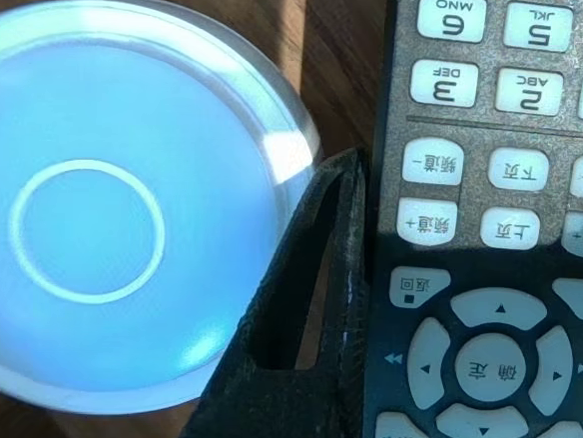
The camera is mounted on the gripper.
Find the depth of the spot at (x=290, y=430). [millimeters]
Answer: 65
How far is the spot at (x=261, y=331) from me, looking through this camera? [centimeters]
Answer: 7.8
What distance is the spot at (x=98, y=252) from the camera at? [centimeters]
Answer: 14.3
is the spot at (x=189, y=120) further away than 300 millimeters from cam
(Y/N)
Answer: N.
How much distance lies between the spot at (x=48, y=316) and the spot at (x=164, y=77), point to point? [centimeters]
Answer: 5.5
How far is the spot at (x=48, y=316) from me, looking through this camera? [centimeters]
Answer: 14.6
